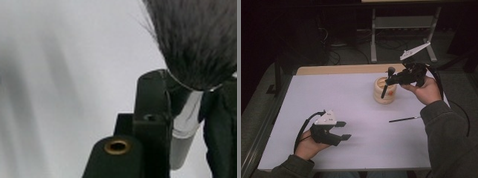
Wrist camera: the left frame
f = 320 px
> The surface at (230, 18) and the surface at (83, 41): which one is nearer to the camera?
the surface at (230, 18)
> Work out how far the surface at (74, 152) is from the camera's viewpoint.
about 341 millimetres
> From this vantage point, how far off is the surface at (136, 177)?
about 61 millimetres
